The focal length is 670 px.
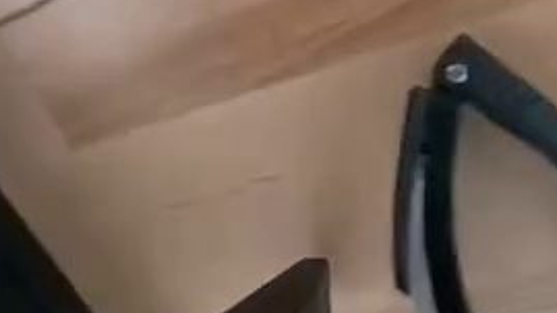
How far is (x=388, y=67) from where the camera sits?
3.52 inches

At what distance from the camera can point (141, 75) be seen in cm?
10.0

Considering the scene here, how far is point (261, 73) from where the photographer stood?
95mm

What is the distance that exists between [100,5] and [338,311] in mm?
61

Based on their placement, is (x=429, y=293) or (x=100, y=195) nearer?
(x=429, y=293)

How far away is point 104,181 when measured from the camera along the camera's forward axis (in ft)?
0.365

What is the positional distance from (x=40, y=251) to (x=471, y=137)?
7.5cm

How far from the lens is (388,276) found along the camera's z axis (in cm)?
10.8

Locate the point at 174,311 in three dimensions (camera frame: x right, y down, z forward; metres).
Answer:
(-0.018, 0.028, 0.123)

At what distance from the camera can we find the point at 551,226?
0.313 feet

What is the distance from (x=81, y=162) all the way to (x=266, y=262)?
33mm

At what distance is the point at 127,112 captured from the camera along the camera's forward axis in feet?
0.340

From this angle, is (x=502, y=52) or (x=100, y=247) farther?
(x=100, y=247)

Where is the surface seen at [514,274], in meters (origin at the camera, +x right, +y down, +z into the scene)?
(0.037, 0.019, 0.102)

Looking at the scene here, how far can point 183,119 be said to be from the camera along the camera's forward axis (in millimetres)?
102

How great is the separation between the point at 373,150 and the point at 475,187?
0.016 metres
